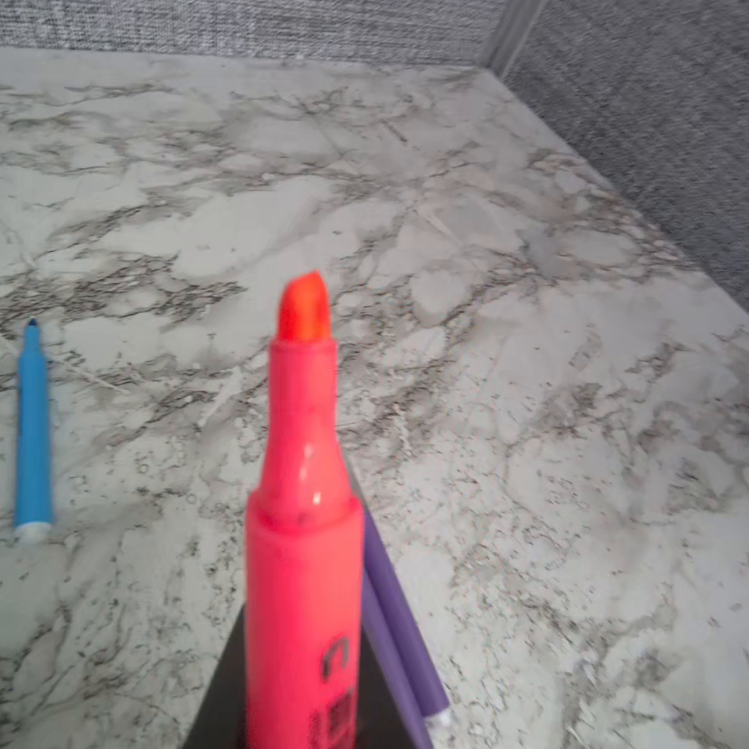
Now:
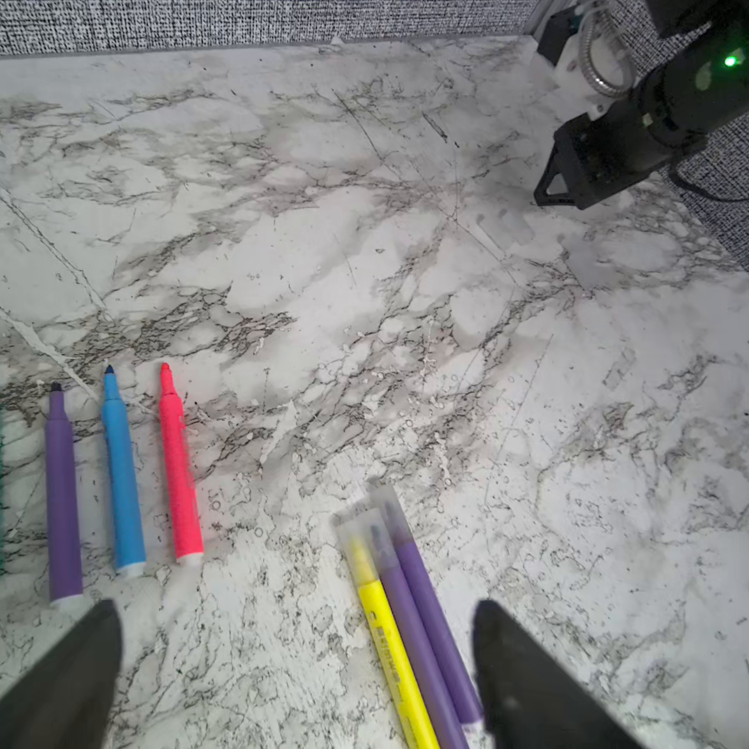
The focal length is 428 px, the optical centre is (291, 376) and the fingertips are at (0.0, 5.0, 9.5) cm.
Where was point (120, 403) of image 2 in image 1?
[40, 359]
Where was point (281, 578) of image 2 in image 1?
[214, 549]
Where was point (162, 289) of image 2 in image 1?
[102, 254]
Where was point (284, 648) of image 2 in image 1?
[214, 629]
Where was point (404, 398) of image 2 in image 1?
[361, 369]
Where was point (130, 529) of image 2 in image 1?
[34, 489]
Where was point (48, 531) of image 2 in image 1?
out of view
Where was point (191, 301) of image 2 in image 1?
[133, 266]
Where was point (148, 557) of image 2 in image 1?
[56, 522]
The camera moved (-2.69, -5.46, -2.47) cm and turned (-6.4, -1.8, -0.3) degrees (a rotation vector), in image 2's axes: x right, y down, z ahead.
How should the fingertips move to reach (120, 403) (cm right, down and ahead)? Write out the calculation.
In image 1: (40, 359)
Lens distortion: small
Corrected for the turn = (40, 359) rotated by (6.4, 1.8, 0.3) degrees = (55, 310)
Shift in y = 310 - 403 = -93 px
Pixels from centre = 310 - 376 = -66 px
Depth = (focal length * move down - pixels from centre * move ahead) / shift = (428 * (-5.46) - (-66) * (-2.47)) / (-93) = (-2336.88 - 163.02) / (-93) = -2499.9 / (-93) = 26.9 cm
Right of the camera = (x - centre x) * depth / focal length = (120 - 291) * 26.9 / 428 = -10.7 cm
Down from the camera = (y - centre y) * depth / focal length = (403 - 376) * 26.9 / 428 = 1.7 cm
Offset = (right, down, depth) - fingertips = (-10.7, 1.7, 26.9) - (0.0, 5.0, 9.5) = (-10.7, -3.3, 17.4) cm
Would the fingertips close on that exact spot? no
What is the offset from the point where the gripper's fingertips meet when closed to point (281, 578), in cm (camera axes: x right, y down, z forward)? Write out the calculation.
In image 1: (214, 549)
Lens distortion: small
Corrected for the turn = (214, 549) rotated by (6.4, 1.8, 0.3) degrees = (230, 495)
Shift in y = 495 - 578 = -83 px
Pixels from centre = 495 - 376 = 119 px
Depth = (focal length * move down - pixels from centre * move ahead) / shift = (428 * (-5.46) - 119 * (-2.47)) / (-83) = (-2336.88 - (-293.93)) / (-83) = -2042.95 / (-83) = 24.6 cm
Right of the camera: about -0.6 cm
Down from the camera: about 10.9 cm
Offset = (right, down, depth) - fingertips = (-0.6, 10.9, 24.6) - (0.0, 5.0, 9.5) = (-0.6, 5.9, 15.1) cm
Would the fingertips close on that exact spot? no
